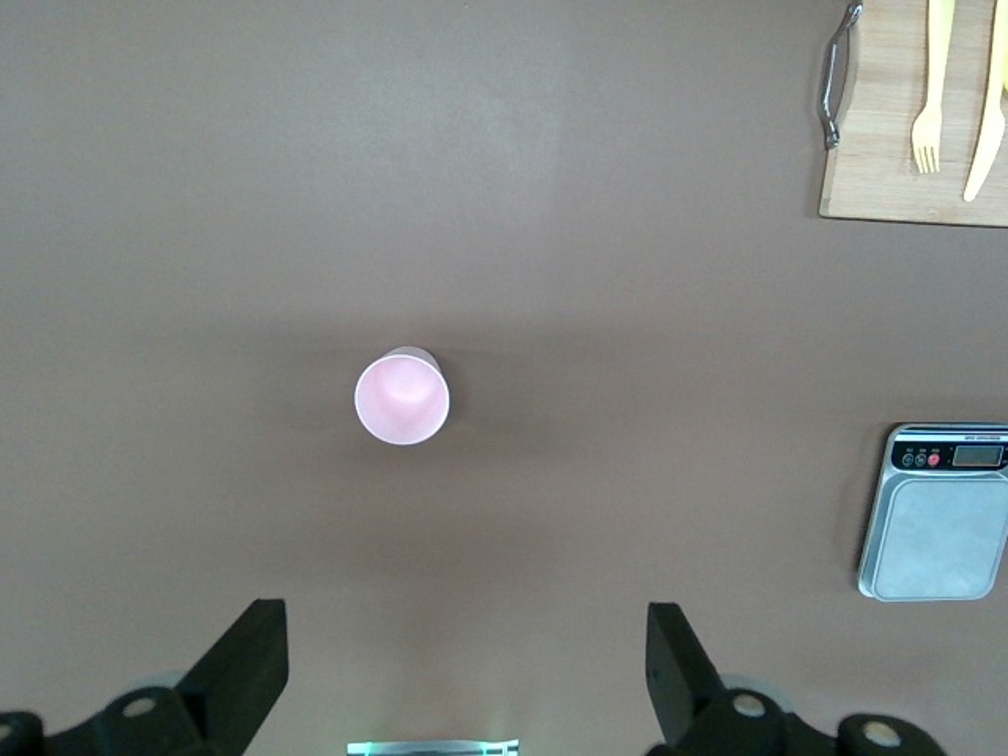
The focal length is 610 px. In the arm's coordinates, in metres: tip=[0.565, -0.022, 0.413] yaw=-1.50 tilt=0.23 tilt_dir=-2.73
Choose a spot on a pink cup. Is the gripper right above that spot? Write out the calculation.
Pink cup: at (400, 397)
Where the gripper would land: (460, 317)
Error right in the picture ≈ -0.058 m
Error up in the picture ≈ -0.070 m
Picture right, in the arm's axes = (cos(yaw), sin(yaw)) = (cos(-1.50), sin(-1.50)) = (0.071, -0.997)
Picture up, in the arm's axes = (-sin(yaw), cos(yaw)) = (0.997, 0.071)
Move = error right × picture right + error up × picture up = -0.058 × (0.071, -0.997) + (-0.070) × (0.997, 0.071) = (-0.074, 0.053) m
New position = tip + move = (0.565, -0.022) + (-0.074, 0.053) = (0.491, 0.031) m
Length of the move = √((-0.074)² + 0.053²) = 0.091 m
Lined up (within 0.02 m)? 0.091 ≥ 0.02, so no
